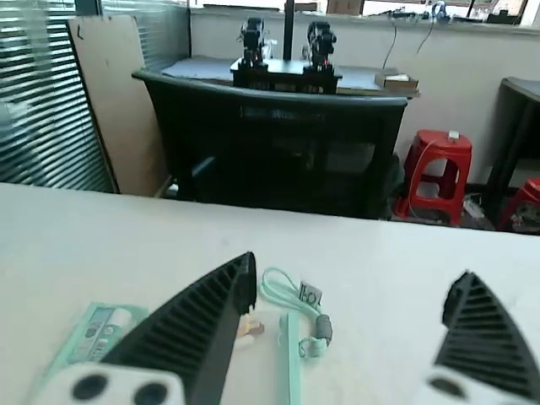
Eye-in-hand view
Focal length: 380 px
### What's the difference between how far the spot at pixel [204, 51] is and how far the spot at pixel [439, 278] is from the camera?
Roughly 158.6 centimeters.

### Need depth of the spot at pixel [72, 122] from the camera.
That's 113.5 centimeters.

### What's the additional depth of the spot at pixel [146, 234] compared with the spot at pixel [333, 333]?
Roughly 14.8 centimeters.

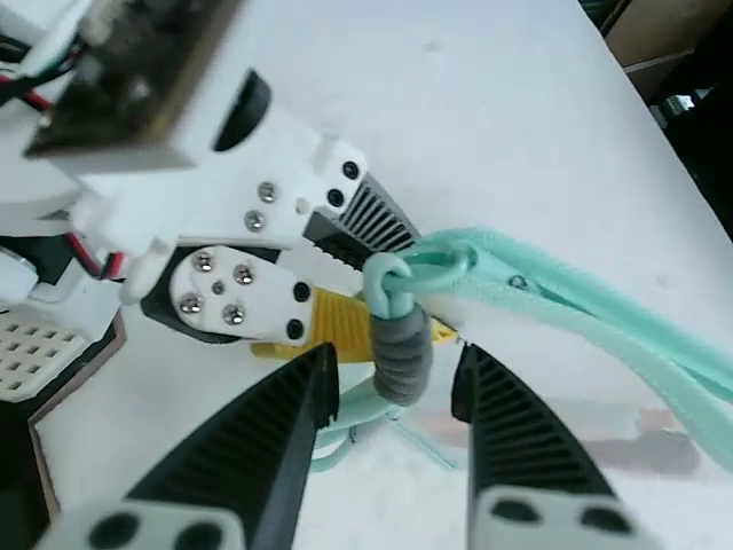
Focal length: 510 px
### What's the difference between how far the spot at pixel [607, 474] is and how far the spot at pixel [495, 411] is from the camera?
Roughly 24.0 centimeters.

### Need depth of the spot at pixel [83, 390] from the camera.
That's 28.0 centimeters.

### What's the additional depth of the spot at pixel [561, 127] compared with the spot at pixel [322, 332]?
Roughly 28.4 centimeters.

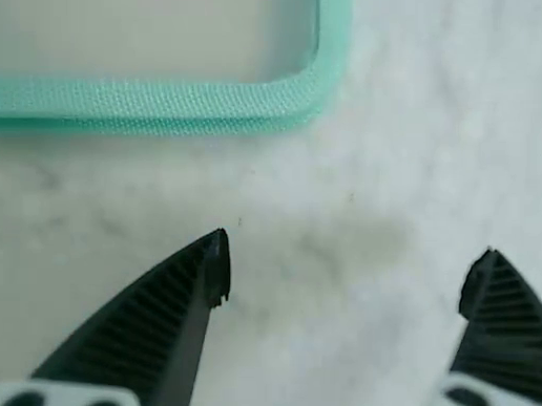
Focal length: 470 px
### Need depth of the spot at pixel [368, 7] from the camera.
That's 14.6 centimeters.

